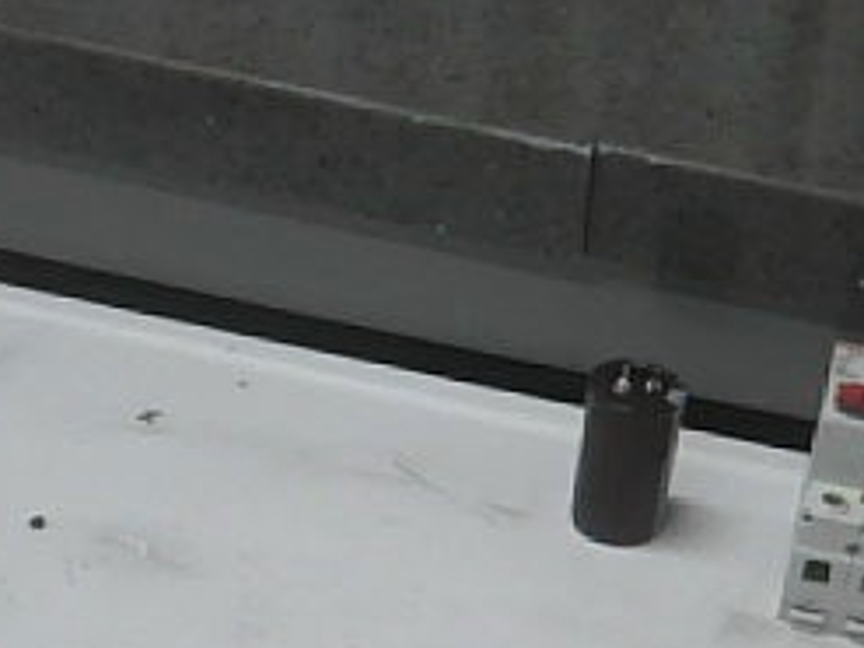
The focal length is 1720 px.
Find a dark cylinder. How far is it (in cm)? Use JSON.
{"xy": [634, 404], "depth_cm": 51.4}
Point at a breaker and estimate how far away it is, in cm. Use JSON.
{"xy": [858, 520], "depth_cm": 48.9}
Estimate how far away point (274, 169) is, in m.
0.564
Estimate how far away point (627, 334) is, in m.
0.584
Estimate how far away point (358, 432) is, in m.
0.572
